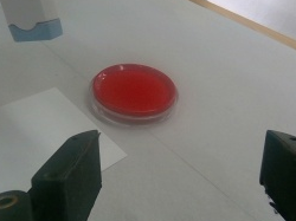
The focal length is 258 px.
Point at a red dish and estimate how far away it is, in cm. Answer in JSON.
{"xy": [134, 91], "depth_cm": 23.2}
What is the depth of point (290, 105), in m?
0.273
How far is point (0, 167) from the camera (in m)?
0.171
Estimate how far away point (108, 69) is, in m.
0.244
